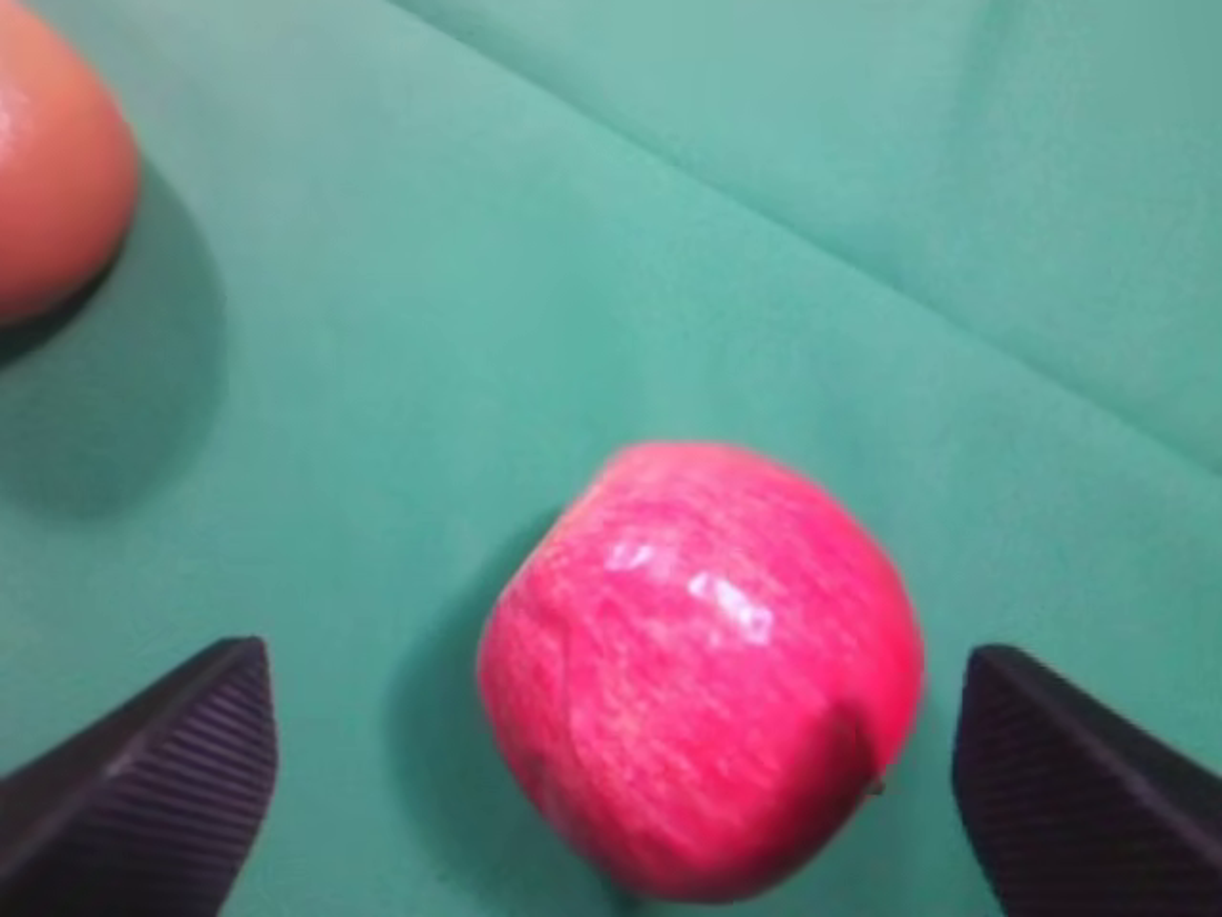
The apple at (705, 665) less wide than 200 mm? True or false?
True.
